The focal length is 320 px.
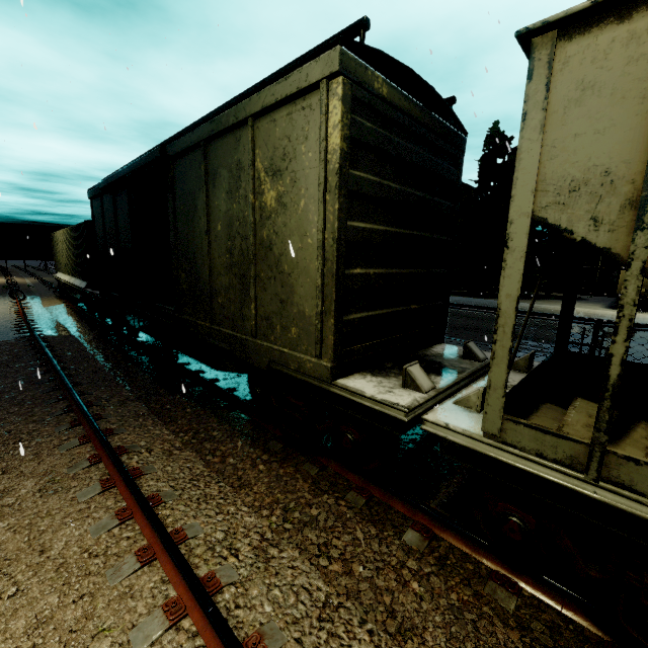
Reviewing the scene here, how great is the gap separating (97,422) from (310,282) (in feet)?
15.2

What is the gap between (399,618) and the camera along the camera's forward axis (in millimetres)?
2705

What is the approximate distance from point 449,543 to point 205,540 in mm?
2517

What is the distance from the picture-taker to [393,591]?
2.90 m

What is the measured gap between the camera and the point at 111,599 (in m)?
2.72

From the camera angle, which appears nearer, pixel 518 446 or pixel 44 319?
pixel 518 446

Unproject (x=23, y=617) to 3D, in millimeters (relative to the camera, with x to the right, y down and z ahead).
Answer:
(-2387, 2331, 2576)

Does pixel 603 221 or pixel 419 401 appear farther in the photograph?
pixel 419 401

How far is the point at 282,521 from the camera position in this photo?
3.68m

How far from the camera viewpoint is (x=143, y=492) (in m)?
3.94

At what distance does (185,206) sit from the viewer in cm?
584

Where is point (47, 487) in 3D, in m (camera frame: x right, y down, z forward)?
(-3.42, 2.02, 4.00)

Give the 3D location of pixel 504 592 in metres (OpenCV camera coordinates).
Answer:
(1.58, 2.34, 2.83)

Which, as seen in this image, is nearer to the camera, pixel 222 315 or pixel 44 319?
pixel 222 315

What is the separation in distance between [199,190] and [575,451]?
19.2ft

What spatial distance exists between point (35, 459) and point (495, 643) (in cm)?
577

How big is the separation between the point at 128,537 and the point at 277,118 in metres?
4.88

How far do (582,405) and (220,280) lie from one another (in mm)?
4845

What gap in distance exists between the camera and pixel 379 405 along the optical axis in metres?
3.36

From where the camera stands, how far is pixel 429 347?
5.41m

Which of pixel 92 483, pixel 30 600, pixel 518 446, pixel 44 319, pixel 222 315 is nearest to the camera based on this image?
pixel 518 446

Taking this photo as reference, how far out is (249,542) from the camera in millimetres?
3369

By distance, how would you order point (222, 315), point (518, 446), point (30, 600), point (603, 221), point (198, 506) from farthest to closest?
1. point (222, 315)
2. point (198, 506)
3. point (30, 600)
4. point (518, 446)
5. point (603, 221)
